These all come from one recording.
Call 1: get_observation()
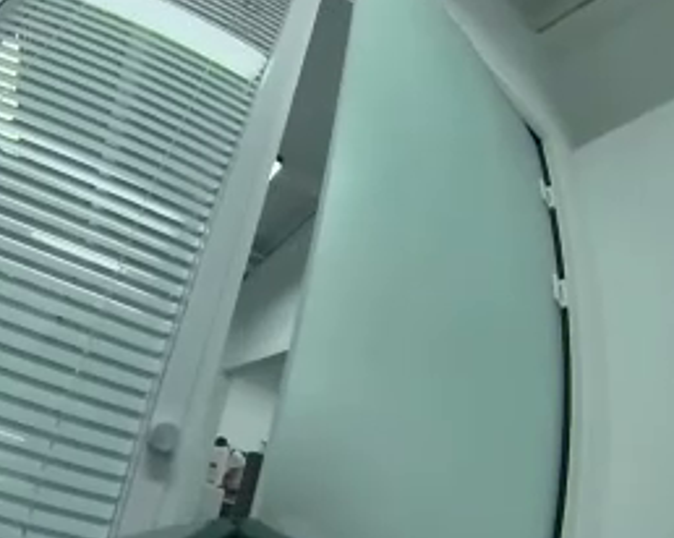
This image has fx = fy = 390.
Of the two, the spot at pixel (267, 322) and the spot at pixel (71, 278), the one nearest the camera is the spot at pixel (71, 278).
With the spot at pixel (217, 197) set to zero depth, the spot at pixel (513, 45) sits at 93.2 centimeters.
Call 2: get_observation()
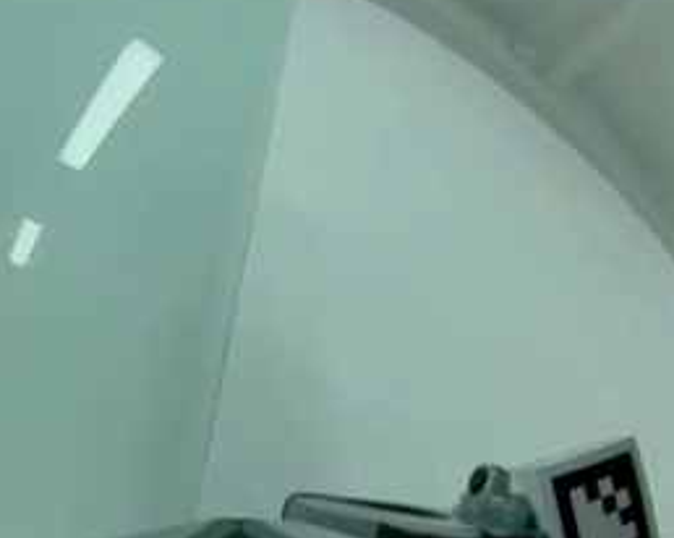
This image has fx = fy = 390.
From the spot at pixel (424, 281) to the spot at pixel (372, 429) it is 25.3 centimeters.
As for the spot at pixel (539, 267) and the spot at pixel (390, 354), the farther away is the spot at pixel (539, 267).
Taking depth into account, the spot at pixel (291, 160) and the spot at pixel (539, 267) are 56.9 centimeters apart.
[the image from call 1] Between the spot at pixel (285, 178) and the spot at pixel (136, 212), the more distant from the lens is the spot at pixel (285, 178).
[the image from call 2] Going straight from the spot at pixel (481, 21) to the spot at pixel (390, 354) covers 109.1 centimeters.
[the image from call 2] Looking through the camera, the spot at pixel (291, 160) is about 60.6 centimeters away.
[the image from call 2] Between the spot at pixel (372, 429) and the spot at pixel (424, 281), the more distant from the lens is the spot at pixel (424, 281).
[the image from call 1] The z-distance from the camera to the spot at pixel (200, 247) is 43.5 centimeters.
